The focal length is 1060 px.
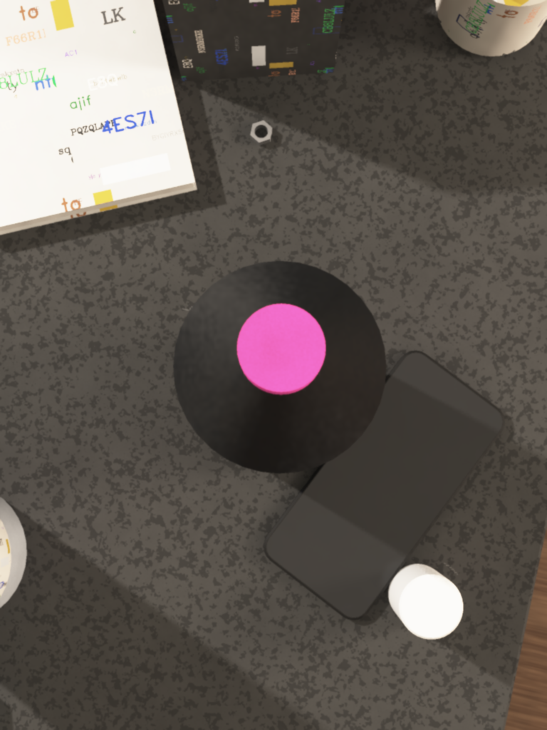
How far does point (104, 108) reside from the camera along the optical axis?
665 mm

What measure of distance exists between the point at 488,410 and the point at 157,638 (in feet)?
0.819

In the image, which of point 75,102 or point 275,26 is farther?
point 75,102

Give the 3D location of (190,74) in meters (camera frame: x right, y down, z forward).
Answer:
(-0.053, -0.184, 0.675)

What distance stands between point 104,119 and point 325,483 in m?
0.266

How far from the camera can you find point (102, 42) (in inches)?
26.32

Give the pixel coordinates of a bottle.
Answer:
(279,367)

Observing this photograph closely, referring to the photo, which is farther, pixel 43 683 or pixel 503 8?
pixel 43 683

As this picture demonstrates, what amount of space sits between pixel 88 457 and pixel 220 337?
0.290 meters

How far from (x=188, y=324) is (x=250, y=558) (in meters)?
0.266

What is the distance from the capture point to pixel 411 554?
656mm

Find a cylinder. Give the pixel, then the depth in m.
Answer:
(425, 601), 0.602 m

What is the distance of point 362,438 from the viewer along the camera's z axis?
66.0 centimetres

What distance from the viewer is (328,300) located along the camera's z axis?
41.5cm

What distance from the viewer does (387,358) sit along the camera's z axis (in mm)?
672

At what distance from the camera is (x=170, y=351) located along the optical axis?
67.2cm

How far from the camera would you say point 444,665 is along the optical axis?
657 mm

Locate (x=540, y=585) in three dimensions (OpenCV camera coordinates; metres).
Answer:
(0.351, 0.289, 1.394)
